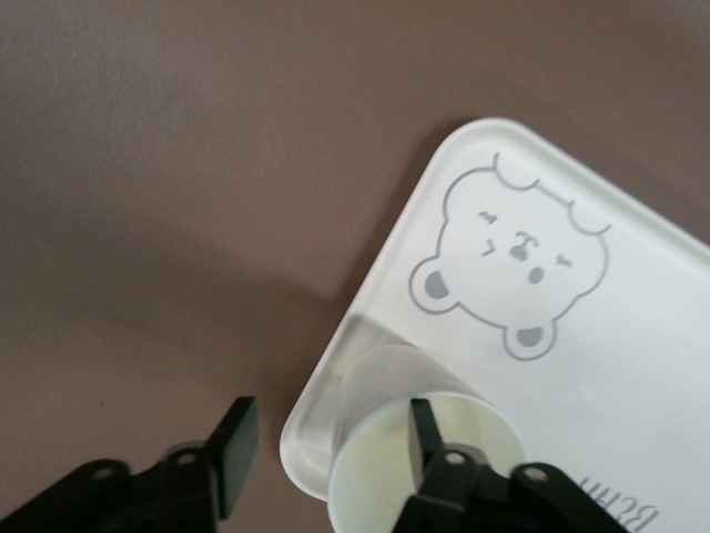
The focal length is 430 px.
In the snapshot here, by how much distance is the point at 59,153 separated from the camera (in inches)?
7.94

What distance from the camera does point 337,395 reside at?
0.738 feet

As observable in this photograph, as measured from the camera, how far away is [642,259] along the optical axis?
0.24 m

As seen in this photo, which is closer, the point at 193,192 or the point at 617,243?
the point at 193,192

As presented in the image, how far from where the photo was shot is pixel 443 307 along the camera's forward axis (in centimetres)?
23.1

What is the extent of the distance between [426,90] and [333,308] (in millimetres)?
121

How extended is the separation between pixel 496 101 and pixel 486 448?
16.8cm

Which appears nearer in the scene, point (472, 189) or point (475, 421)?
point (475, 421)

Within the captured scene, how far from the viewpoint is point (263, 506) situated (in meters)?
0.24

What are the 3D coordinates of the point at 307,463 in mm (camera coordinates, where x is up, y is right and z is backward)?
(-103, -27, -229)

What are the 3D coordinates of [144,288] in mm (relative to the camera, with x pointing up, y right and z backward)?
(-9, -108, -217)

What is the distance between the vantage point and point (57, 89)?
19.7cm

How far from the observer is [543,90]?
8.68 inches

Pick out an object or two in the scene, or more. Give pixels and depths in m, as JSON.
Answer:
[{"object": "tray", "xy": [577, 366], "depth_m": 0.247}]

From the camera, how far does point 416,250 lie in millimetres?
224

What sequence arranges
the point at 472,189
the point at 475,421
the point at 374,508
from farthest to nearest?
1. the point at 472,189
2. the point at 475,421
3. the point at 374,508

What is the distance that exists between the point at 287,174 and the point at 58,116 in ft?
0.36

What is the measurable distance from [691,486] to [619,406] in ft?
0.26
